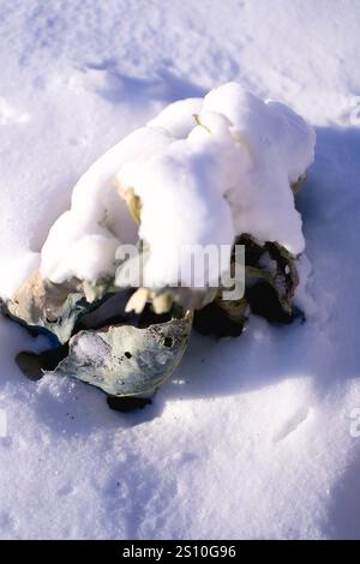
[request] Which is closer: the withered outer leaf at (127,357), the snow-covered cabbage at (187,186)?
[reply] snow-covered cabbage
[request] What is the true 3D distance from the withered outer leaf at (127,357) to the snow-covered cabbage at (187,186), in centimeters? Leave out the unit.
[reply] 24.4
